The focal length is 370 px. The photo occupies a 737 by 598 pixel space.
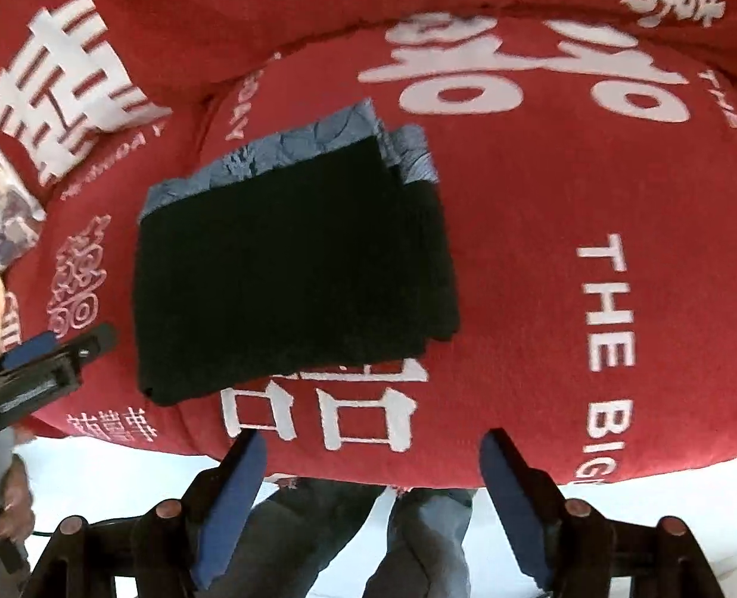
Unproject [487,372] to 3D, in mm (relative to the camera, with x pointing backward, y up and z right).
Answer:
(-273, -57, 93)

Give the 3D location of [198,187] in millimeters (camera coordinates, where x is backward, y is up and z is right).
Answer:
(-290, 102, -149)

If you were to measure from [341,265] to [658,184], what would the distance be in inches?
11.59

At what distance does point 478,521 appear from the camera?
0.69m

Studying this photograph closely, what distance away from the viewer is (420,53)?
0.35 metres

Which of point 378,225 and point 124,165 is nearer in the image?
point 378,225

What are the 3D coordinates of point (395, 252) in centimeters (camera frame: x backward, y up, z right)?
(-23.4, 3.0, 1.7)

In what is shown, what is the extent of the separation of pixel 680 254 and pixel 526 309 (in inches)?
6.28

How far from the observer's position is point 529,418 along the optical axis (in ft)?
0.86

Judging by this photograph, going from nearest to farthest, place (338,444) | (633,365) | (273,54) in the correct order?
(633,365), (338,444), (273,54)

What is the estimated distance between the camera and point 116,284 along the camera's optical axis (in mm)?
420

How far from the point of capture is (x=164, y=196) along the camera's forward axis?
302 mm

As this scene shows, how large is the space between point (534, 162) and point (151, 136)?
21.62 inches

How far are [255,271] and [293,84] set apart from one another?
292mm

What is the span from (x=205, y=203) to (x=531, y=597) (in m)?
1.03

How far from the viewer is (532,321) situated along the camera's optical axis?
0.870ft

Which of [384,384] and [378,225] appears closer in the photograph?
[378,225]

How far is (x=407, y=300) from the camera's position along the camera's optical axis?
228 millimetres

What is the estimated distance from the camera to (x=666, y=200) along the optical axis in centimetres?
24.2

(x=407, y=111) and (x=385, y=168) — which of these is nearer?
(x=385, y=168)

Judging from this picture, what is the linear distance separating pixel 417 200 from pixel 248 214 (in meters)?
0.13

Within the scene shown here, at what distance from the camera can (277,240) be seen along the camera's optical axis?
10.17 inches

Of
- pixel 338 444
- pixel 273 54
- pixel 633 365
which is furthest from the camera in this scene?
pixel 273 54
